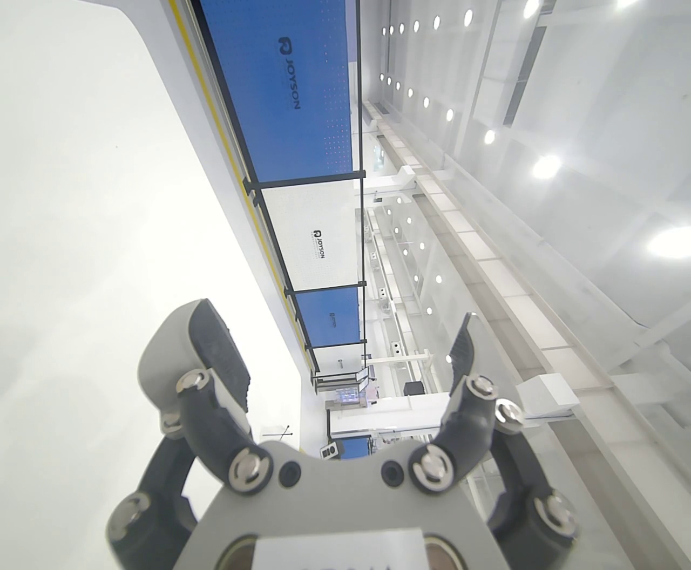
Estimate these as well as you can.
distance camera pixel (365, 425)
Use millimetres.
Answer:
I'd estimate 3896mm.
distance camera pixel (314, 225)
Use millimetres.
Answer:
I'd estimate 2381mm.
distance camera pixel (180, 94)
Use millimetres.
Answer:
I'd estimate 1316mm.
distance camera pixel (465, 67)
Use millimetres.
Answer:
I'd estimate 4213mm.
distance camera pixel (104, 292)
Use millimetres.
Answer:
I'd estimate 212mm.
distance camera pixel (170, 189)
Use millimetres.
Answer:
I'd estimate 311mm.
